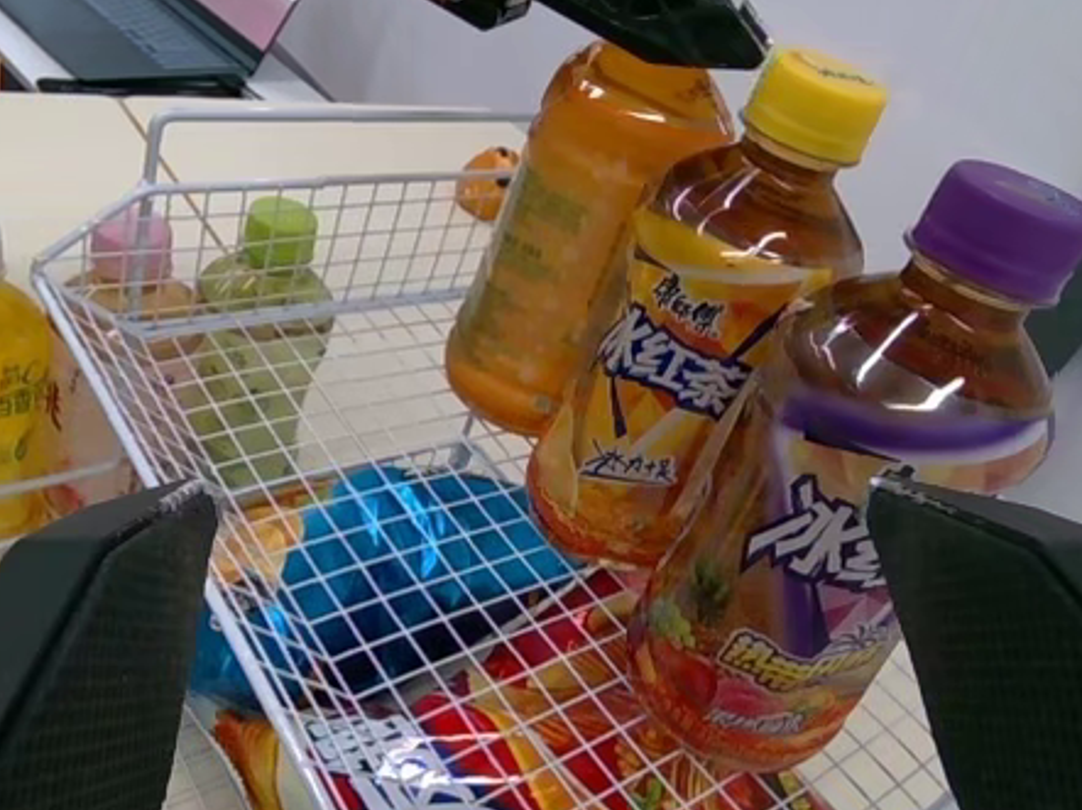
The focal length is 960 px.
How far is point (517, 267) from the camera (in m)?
0.30
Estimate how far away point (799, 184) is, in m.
0.23
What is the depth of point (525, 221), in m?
0.29
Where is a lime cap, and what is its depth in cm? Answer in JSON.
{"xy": [816, 104], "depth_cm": 21.8}
